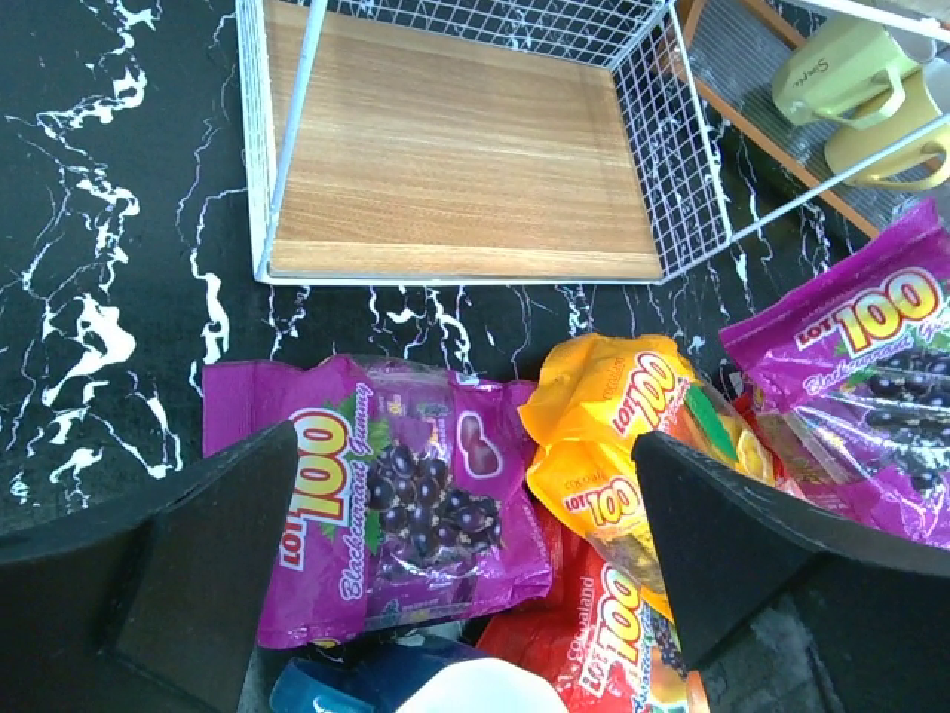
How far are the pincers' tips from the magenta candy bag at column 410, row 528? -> 12.6 cm away.
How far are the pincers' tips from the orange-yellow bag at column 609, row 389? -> 18.3 cm away.
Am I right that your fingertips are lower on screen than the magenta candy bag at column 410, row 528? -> No.
